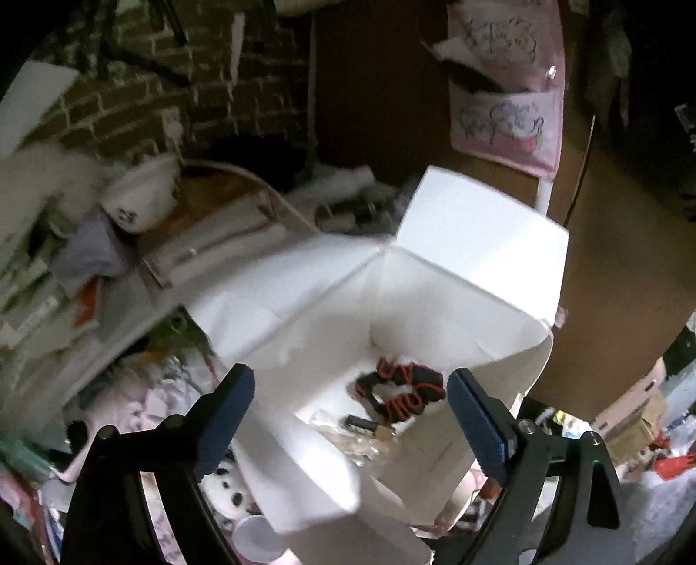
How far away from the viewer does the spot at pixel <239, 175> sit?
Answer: 30.1 cm or so.
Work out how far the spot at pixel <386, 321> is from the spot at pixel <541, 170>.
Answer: Looks like 33.2 cm.
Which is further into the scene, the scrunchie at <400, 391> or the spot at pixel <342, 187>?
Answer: The spot at pixel <342, 187> is deeper.
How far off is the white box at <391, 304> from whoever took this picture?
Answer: Roughly 24.4 cm from the viewpoint.
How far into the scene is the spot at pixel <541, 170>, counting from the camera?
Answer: I'd say 28.9 cm.
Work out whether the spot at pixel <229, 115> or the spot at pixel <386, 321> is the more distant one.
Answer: The spot at pixel <229, 115> is more distant.
